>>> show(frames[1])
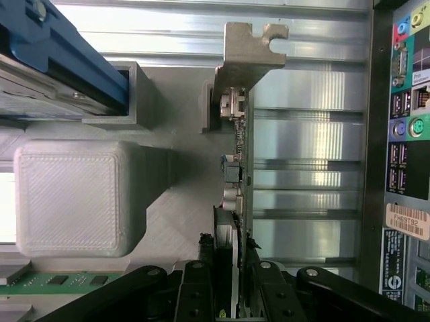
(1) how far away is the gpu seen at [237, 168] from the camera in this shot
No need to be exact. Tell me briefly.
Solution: Depth: 13 centimetres.
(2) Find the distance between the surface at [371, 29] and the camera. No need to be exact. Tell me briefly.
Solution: The camera is 19 centimetres from the surface at [371, 29].
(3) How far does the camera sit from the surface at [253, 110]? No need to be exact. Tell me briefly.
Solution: Its depth is about 21 centimetres.
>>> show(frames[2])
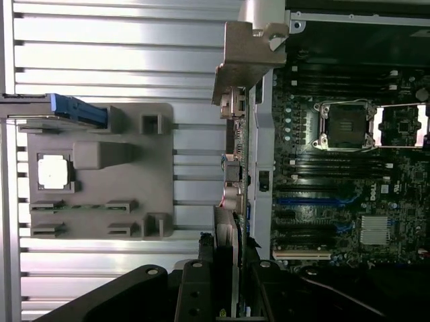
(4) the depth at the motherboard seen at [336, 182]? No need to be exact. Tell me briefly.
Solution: It's 40 centimetres away.
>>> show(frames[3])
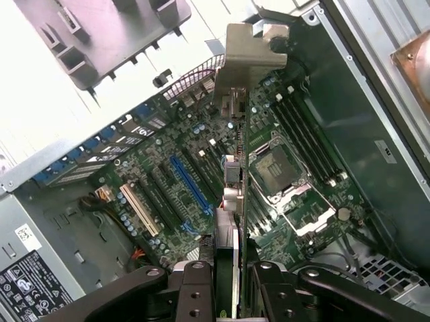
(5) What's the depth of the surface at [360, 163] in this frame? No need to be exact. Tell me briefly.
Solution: That's 35 centimetres.
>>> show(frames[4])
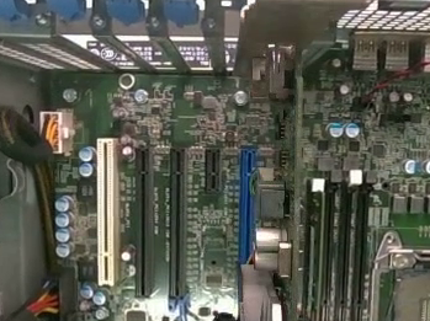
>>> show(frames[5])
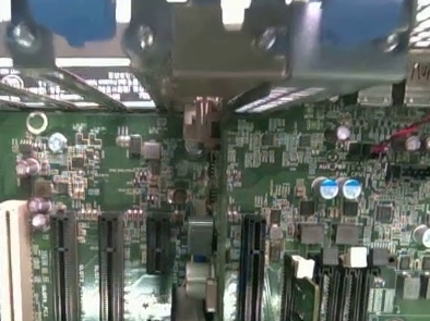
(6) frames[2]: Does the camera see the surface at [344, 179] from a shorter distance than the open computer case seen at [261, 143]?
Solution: No
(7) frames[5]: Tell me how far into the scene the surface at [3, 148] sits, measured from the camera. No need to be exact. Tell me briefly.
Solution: Its depth is about 18 centimetres.
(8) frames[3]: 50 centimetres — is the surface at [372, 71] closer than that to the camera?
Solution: Yes
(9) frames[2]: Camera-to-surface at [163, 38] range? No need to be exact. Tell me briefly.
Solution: It's about 40 centimetres away.
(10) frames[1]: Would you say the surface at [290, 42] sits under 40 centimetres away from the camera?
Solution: Yes
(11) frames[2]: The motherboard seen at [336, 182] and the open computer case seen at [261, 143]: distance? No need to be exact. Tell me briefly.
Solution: approx 22 centimetres
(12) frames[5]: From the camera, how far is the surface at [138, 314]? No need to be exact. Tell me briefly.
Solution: Around 18 centimetres.
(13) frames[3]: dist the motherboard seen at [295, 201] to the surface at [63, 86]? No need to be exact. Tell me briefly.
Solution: My estimate is 39 centimetres.
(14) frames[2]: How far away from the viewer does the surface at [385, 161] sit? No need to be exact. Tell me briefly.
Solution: The depth is 40 centimetres.
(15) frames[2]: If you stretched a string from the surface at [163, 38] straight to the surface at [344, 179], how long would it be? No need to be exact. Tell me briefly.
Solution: The distance is about 35 centimetres.
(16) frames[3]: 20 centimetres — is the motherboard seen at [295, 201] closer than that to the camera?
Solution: No
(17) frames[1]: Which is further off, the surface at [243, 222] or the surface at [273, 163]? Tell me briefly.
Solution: The more distant is the surface at [273, 163].
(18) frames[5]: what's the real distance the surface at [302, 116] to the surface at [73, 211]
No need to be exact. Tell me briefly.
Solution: They're about 11 centimetres apart.
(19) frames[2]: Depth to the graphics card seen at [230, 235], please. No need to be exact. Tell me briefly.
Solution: Estimated at 13 centimetres.
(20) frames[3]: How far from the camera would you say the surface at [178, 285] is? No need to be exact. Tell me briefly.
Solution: Somewhere near 10 centimetres.
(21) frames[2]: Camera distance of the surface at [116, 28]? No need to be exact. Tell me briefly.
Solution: The depth is 40 centimetres.
